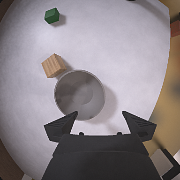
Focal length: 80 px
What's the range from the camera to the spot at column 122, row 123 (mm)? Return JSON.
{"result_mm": 204}
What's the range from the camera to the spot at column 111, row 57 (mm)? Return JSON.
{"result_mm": 174}
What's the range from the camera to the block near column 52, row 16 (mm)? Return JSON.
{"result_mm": 133}
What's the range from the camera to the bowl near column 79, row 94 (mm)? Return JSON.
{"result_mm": 190}
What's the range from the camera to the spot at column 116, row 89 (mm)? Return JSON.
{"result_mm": 187}
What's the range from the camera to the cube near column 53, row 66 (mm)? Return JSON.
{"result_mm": 149}
